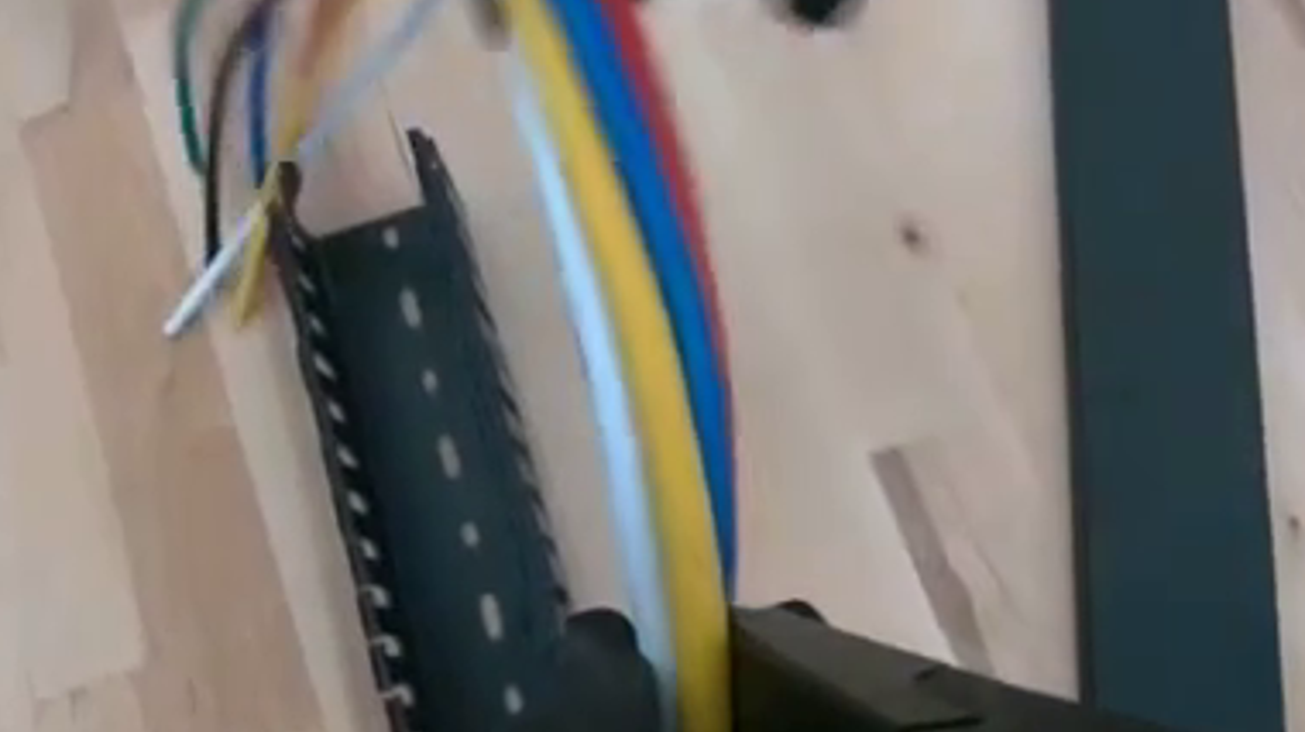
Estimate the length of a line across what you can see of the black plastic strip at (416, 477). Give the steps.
True span: about 5.7 cm
Opposite edges: (335, 497), (522, 452)
Span in pixels = sqrt((522 - 335)^2 + (497 - 452)^2) = 192 px
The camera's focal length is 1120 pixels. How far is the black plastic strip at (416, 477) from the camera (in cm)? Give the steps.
Distance = focal length * true span / span in pixels = 1120 * 5.7 / 192 = 33.2 cm
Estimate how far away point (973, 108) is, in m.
0.345
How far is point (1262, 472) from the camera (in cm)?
31.1
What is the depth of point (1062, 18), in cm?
34.6
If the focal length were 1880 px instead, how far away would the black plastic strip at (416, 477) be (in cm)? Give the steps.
Distance = focal length * true span / span in pixels = 1880 * 5.7 / 192 = 55.8 cm
